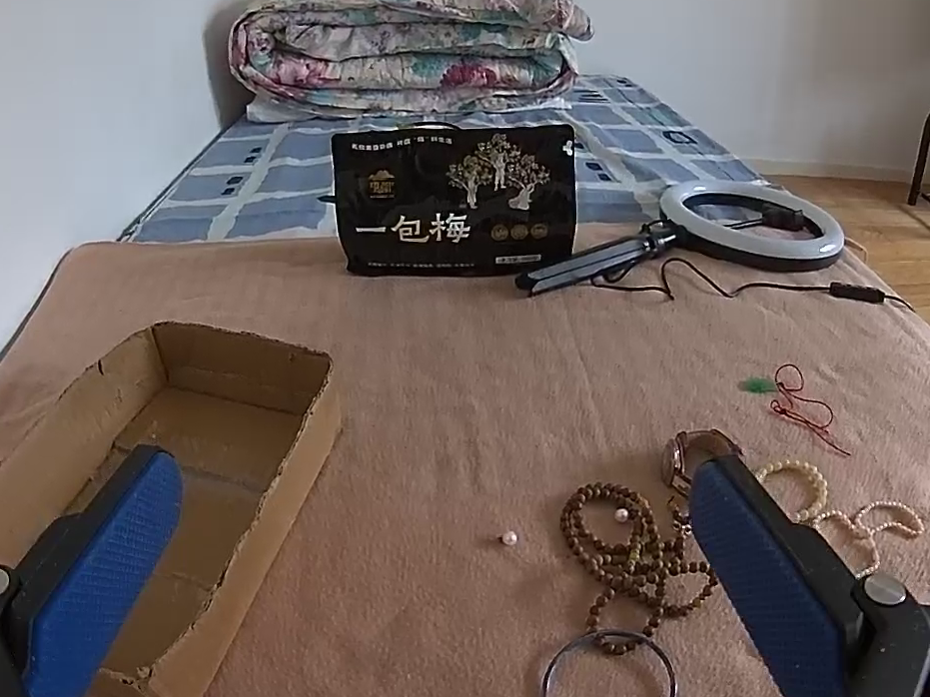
Question: How far from the camera would you say the blanket at (x=435, y=34) is?
Options: 510 centimetres | 246 centimetres | 57 centimetres | 119 centimetres
Answer: 119 centimetres

Question: the black snack bag at (x=435, y=201) how wide
Options: 49 centimetres | 15 centimetres | 89 centimetres | 27 centimetres
Answer: 15 centimetres

Question: Camera-wise, the black snack bag at (x=435, y=201) or the cardboard box at (x=246, y=408), which is closer?
Options: the black snack bag | the cardboard box
Answer: the cardboard box

Question: I'm wondering how far the blanket at (x=435, y=34) is from the cardboard box at (x=246, y=408).
Options: 96 centimetres | 62 centimetres
Answer: 96 centimetres

